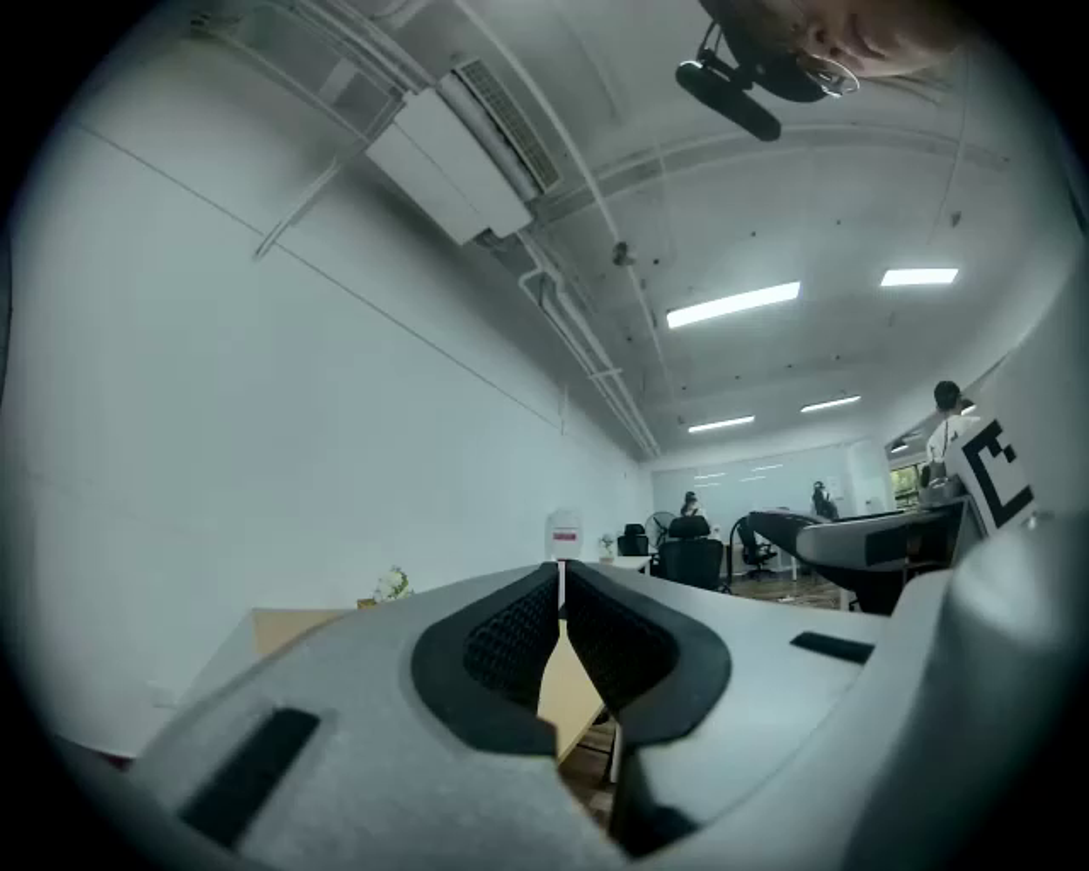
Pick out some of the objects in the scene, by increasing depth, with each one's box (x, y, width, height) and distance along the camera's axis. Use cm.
green potted plant: [357, 566, 56, 43]; 70.1 cm
black office chair: [660, 515, 63, 75]; 173.8 cm
ceiling light: [667, 282, 134, 46]; 193.3 cm
white bottle: [548, 509, 34, 51]; 205.6 cm
green potted plant: [599, 532, 17, 31]; 298.0 cm
black office chair: [618, 524, 32, 32]; 366.9 cm
black fan: [645, 512, 32, 37]; 479.7 cm

